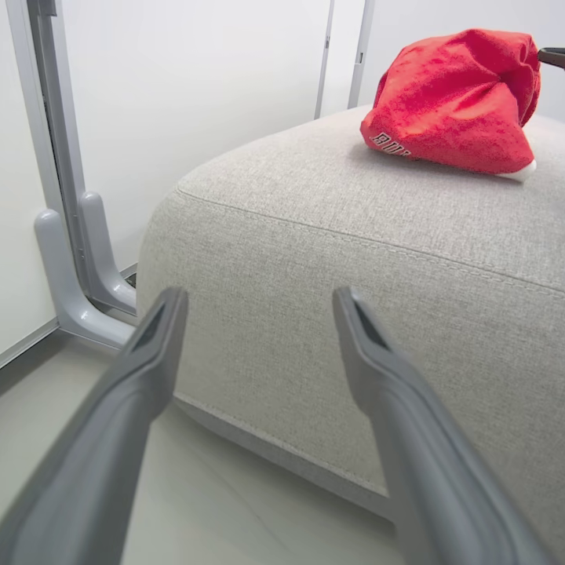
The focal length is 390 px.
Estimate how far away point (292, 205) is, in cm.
31.2
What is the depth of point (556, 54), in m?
0.336
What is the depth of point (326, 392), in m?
0.310
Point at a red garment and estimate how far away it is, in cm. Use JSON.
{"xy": [456, 99], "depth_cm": 31.7}
